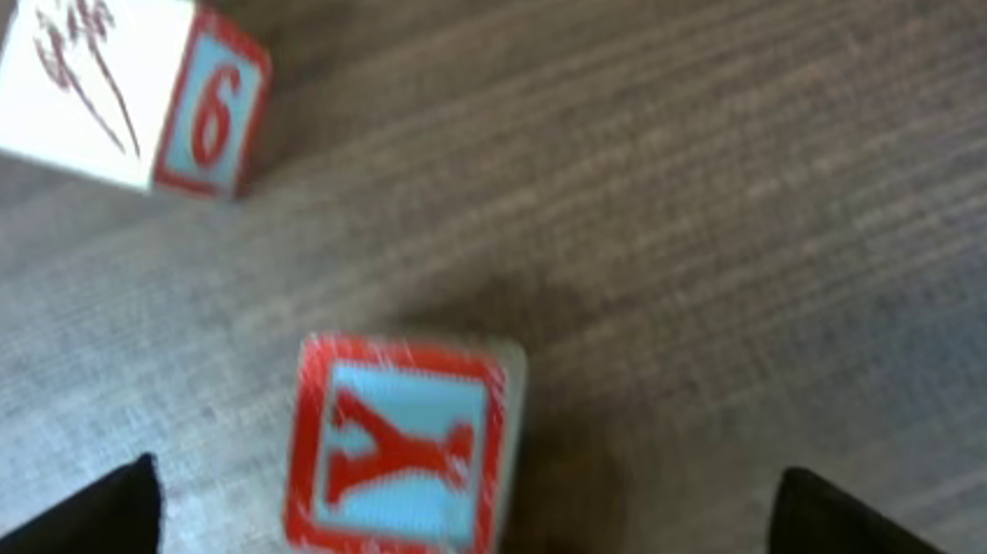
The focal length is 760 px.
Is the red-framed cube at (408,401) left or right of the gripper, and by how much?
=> Left by 8 millimeters.
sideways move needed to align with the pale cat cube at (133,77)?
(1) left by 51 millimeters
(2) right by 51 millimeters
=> 1
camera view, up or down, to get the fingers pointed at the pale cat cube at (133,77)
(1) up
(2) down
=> 1
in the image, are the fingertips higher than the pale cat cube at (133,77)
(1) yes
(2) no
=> 2
